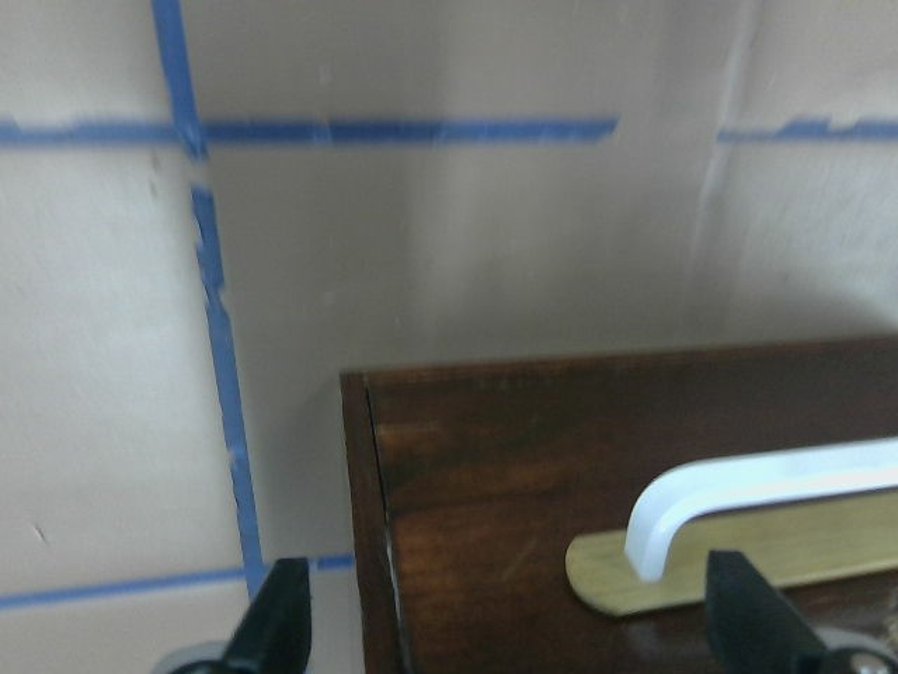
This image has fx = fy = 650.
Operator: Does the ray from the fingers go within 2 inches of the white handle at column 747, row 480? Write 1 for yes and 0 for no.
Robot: 0
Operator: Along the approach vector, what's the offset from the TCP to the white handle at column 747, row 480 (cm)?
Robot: 5.6 centimeters more.
